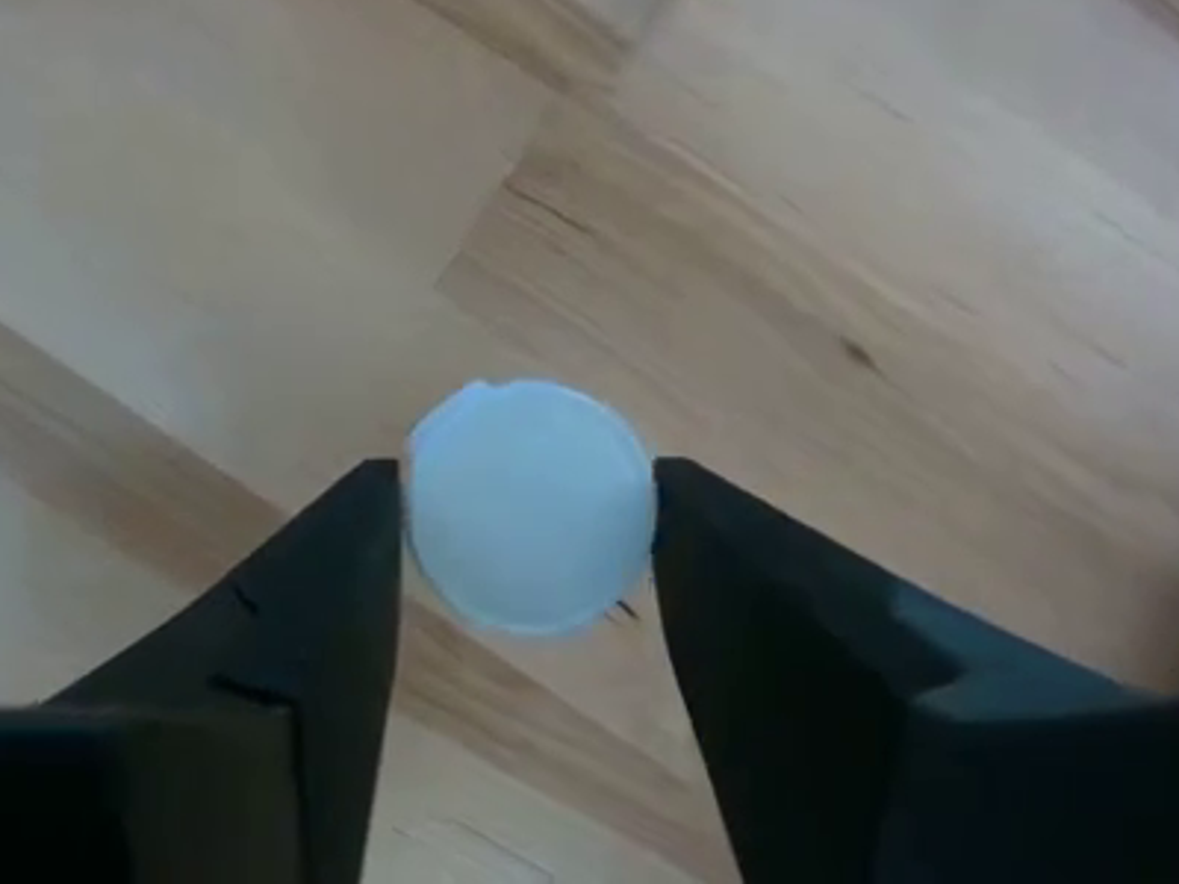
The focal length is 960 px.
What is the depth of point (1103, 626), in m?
0.166
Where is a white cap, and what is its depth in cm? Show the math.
Position in the image: (532, 505)
Endpoints: (532, 381), (532, 635)
Apparent size = 635 - 381 = 254 px
True size ≈ 2.7 cm
Distance = focal length · true size / apparent size = 960 · 2.7 / 254 = 10.2 cm
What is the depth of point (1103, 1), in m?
0.174
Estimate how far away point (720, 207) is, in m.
0.168
